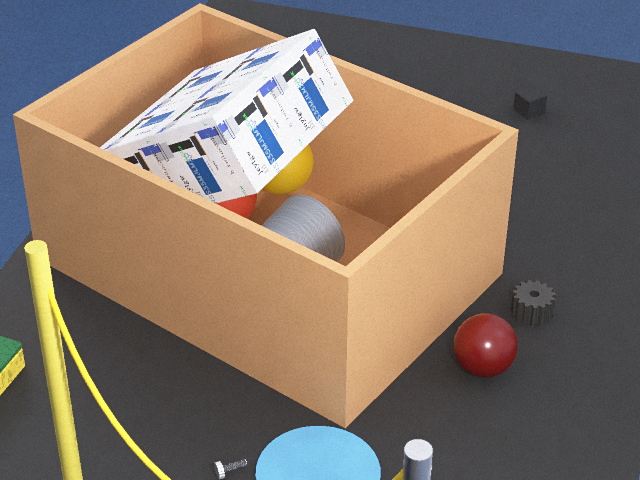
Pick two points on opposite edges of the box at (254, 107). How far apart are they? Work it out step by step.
True size ≈ 19.0 cm
Edges: (166, 179), (325, 50)
Size in the image = √((325 − 166)² + (179 − 50)²) = 205 px
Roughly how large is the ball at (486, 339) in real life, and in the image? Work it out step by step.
True size ≈ 5.5 cm
Edges: (486, 313), (486, 376)
Size in the image = 376 − 313 = 63 px
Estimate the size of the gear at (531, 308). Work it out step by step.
True size ≈ 4.1 cm
Edges: (530, 324), (535, 282)
Size in the image = √((535 − 530)² + (324 − 282)²) = 42 px
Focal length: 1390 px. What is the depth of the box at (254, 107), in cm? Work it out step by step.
Distance from the camera = focal length × true size ÷ size in the image = 1390 × 19.0 ÷ 205 = 128.8 cm
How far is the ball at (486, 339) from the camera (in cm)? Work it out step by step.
Distance from the camera = focal length × true size ÷ size in the image = 1390 × 5.5 ÷ 63 = 121.3 cm
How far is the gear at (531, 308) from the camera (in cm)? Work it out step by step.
Distance from the camera = focal length × true size ÷ size in the image = 1390 × 4.1 ÷ 42 = 135.7 cm
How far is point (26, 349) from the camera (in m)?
1.270
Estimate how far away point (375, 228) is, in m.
1.407
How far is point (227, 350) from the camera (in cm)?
124.6
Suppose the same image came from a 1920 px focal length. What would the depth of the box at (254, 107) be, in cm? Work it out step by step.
Distance from the camera = focal length × true size ÷ size in the image = 1920 × 19.0 ÷ 205 = 178.0 cm
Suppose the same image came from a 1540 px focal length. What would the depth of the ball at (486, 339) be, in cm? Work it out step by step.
Distance from the camera = focal length × true size ÷ size in the image = 1540 × 5.5 ÷ 63 = 134.4 cm
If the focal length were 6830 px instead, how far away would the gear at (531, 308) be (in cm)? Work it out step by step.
Distance from the camera = focal length × true size ÷ size in the image = 6830 × 4.1 ÷ 42 = 666.7 cm
